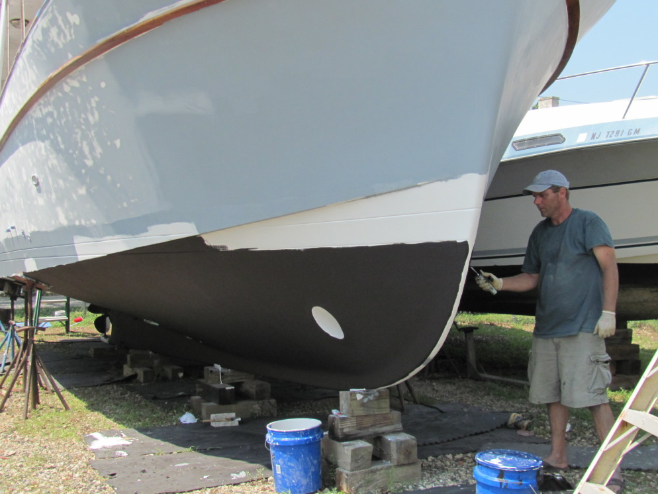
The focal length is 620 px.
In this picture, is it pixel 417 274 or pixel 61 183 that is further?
pixel 61 183

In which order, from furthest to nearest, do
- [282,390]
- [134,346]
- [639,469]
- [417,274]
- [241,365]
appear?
1. [134,346]
2. [282,390]
3. [241,365]
4. [639,469]
5. [417,274]

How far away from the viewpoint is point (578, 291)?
297cm

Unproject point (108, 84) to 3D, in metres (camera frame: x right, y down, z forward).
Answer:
(-1.03, -0.76, 2.83)

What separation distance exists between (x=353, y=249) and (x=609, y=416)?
60.0 inches

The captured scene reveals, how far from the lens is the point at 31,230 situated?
4088 millimetres

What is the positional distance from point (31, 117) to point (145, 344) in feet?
9.69

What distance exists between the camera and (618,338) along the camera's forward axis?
545 cm

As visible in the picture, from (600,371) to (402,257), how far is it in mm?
1235

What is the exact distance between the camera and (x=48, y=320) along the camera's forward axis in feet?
23.3

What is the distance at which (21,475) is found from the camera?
311 cm

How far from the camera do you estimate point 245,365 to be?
4.05 meters

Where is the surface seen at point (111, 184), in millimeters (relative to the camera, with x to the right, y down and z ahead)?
(-1058, -304, 2977)

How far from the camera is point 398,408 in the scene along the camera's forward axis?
14.4ft

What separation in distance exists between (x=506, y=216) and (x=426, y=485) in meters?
2.87

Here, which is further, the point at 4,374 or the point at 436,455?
the point at 4,374

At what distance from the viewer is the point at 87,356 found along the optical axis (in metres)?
7.07

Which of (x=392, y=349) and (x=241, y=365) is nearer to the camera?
(x=392, y=349)

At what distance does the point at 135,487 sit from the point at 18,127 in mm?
2477

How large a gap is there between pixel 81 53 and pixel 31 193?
53.8 inches

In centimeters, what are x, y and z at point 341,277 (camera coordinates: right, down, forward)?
(5, 12, 256)

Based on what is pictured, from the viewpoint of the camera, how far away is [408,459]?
2.98 meters

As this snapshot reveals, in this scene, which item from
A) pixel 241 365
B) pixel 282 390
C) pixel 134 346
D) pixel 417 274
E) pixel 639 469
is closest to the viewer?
pixel 417 274
